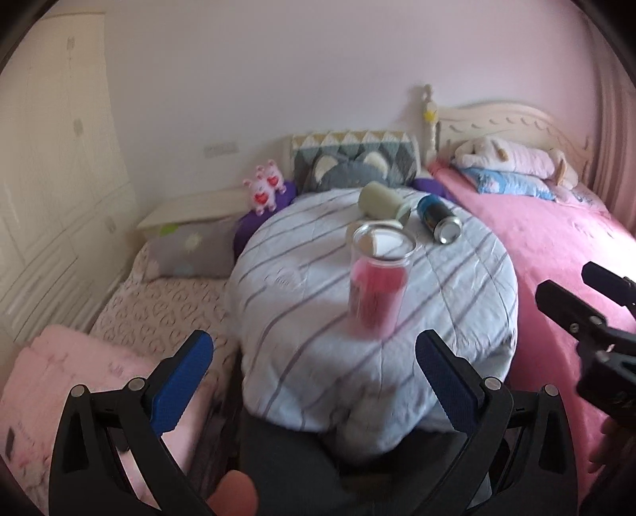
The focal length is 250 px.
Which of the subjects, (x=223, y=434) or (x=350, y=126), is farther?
(x=350, y=126)

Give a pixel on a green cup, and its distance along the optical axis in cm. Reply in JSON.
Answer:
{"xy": [382, 199], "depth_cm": 49.5}

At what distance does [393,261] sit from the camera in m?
0.23

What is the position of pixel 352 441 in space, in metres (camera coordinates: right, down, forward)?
(0.073, 0.336, 0.362)

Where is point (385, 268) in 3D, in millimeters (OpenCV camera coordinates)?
(70, 7, 233)

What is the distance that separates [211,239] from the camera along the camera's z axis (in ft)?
3.70

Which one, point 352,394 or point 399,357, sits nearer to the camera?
point 399,357

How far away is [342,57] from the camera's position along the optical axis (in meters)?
1.01

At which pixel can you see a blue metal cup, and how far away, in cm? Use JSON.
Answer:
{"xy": [439, 218], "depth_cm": 41.8}

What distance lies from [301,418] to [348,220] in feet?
1.39

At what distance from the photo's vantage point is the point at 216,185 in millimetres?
1588

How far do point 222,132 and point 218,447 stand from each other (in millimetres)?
1640

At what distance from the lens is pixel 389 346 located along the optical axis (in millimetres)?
285

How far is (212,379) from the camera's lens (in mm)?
697

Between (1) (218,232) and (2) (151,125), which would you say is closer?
(1) (218,232)

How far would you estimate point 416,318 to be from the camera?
0.31 m

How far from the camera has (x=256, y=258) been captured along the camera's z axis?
0.46 meters

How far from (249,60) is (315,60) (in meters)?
0.39

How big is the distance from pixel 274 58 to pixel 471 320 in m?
1.53

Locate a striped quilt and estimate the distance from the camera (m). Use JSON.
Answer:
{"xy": [310, 310], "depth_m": 0.346}
